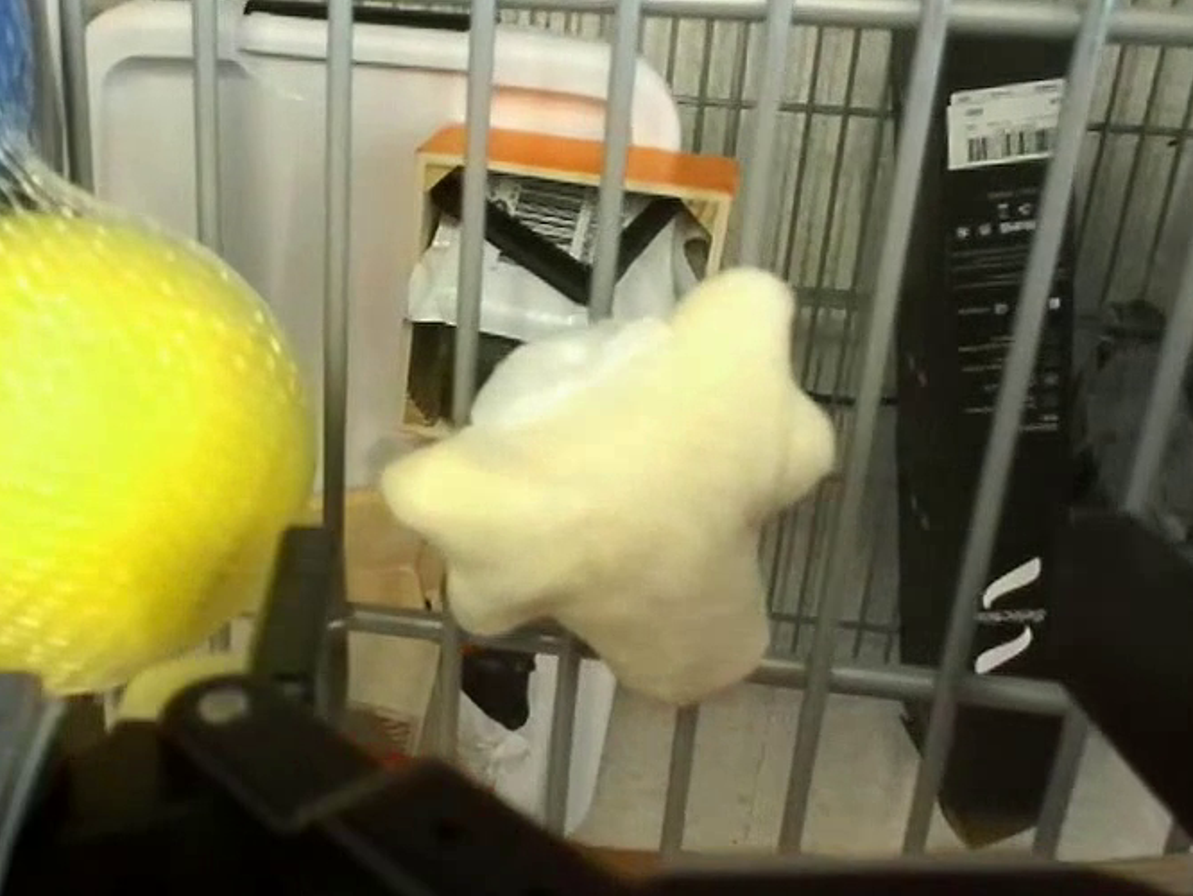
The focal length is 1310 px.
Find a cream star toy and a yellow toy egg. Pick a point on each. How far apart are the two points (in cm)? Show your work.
Cream star toy: pixel (642, 493), depth ≈ 17.1 cm
Yellow toy egg: pixel (15, 450), depth ≈ 16.0 cm
Gap in the image plane ≈ 7.8 cm
Depth gap = 17.1 − 16.0 = 1.1 cm
Straight-line distance = √(gap in the image plane² + depth gap²) = √(7.8² + 1.1²) = 7.9 cm
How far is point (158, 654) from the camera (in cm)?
17.5
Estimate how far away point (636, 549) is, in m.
0.174
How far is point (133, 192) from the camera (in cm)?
65.1
